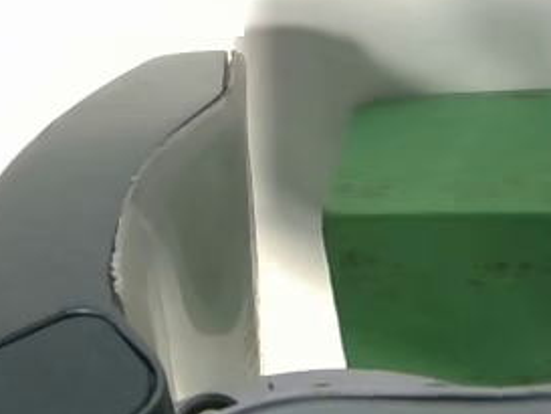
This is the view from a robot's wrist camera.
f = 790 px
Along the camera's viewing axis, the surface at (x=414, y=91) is 15 centimetres out.
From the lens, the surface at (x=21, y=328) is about 7 centimetres away.
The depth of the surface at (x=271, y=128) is 16 centimetres.
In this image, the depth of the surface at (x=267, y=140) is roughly 16 centimetres.
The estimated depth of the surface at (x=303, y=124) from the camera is 16 centimetres.
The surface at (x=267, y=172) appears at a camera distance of 17 centimetres.
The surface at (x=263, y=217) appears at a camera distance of 18 centimetres.
